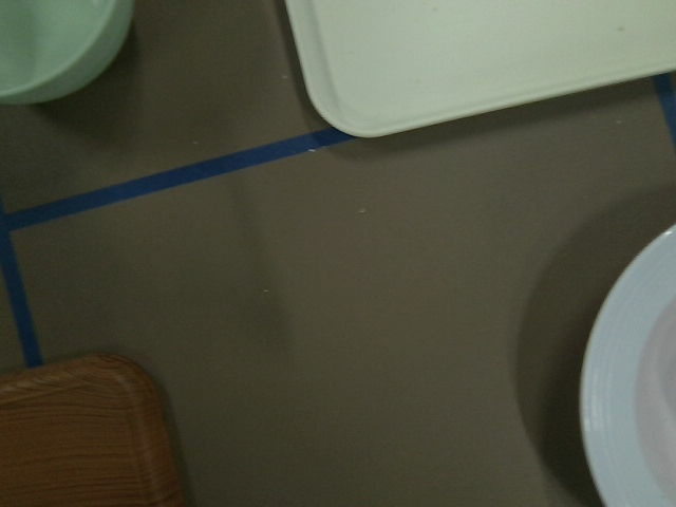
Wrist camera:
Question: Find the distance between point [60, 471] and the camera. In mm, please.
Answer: 271 millimeters

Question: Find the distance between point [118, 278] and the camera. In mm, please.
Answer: 289 millimeters

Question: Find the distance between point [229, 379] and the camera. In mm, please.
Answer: 287 millimeters

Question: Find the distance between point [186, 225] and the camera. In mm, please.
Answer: 289 millimeters

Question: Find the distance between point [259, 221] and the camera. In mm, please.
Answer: 289 millimeters

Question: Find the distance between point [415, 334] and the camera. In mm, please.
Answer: 286 millimeters

